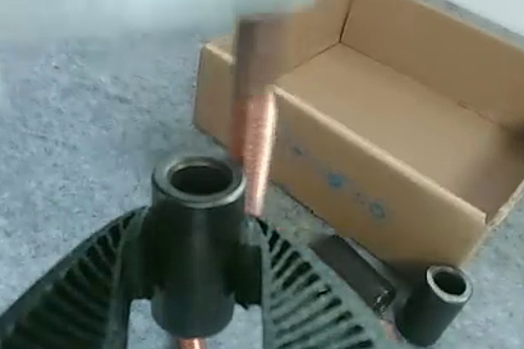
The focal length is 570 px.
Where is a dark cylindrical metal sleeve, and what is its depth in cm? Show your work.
Location: (440, 297)
Edges: (409, 342), (458, 268)
Size in pixels = sqrt((458 - 409)^2 + (342 - 268)^2) = 89 px
Real size: about 3.6 cm
Depth = focal length * real size / size in pixels = 570 * 3.6 / 89 = 23.1 cm
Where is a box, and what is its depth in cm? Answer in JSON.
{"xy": [421, 122], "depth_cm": 34.4}
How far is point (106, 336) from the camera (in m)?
0.089
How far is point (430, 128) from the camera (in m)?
0.340
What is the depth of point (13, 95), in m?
0.318
